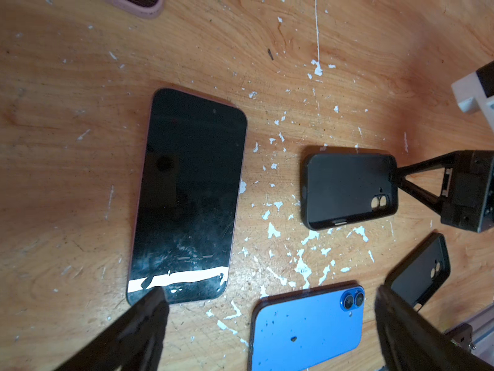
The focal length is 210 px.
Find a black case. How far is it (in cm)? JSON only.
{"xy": [348, 189], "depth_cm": 23.9}
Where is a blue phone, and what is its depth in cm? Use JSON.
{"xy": [306, 328], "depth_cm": 21.3}
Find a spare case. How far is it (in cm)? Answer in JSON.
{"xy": [422, 273], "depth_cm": 31.8}
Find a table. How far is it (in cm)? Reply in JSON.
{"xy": [47, 144], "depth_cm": 12.6}
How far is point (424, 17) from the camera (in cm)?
31.0
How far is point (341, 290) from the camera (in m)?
0.236
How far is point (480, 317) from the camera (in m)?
0.441
